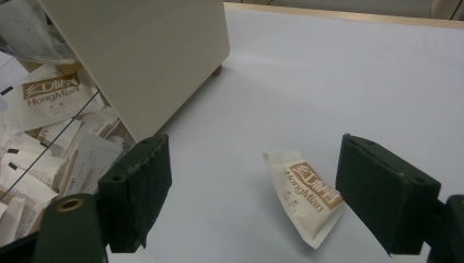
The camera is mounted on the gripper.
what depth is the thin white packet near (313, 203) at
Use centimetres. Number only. 15.9
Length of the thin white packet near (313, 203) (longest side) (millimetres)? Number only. 63
